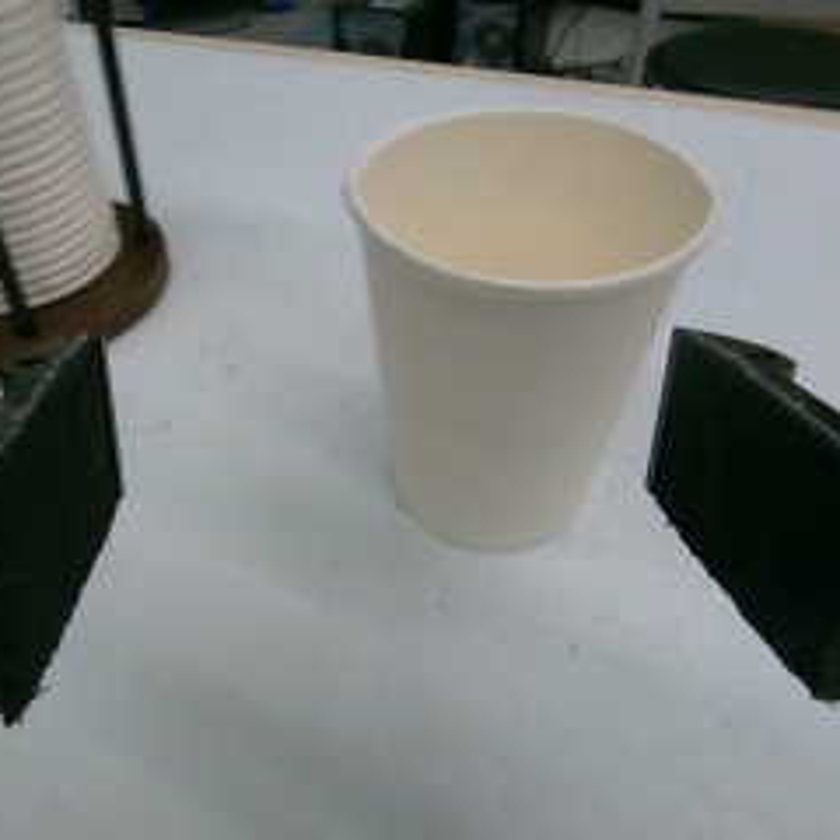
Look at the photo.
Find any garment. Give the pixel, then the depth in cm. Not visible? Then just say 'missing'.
missing

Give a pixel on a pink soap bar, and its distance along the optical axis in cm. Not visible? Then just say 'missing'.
missing

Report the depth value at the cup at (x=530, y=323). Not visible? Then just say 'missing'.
Somewhere near 14.0 centimeters.

